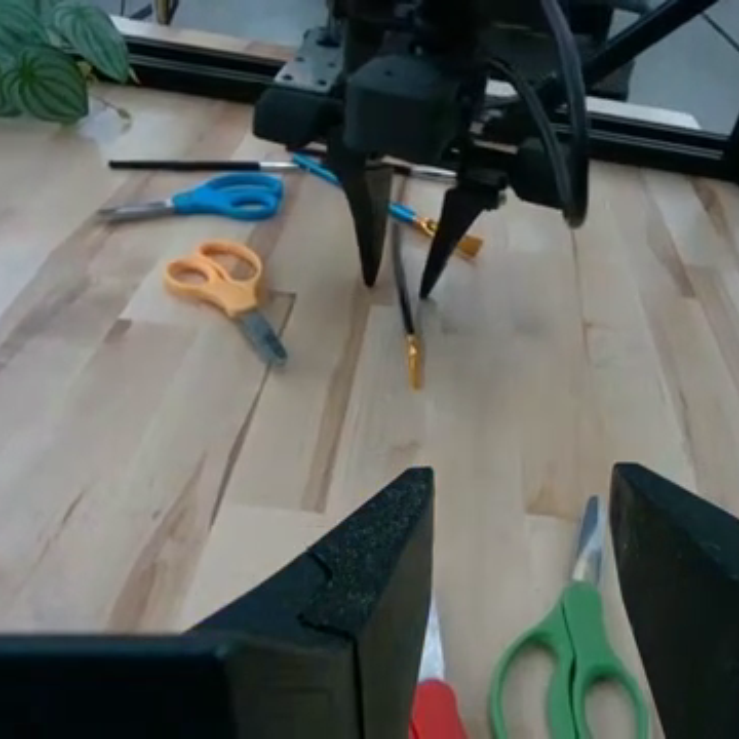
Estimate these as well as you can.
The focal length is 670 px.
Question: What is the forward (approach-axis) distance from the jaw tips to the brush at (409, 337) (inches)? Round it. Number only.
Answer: 10

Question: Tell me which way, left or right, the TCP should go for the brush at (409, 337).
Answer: left

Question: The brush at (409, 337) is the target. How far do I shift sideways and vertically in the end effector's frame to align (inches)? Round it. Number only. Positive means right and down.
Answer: -2, 2

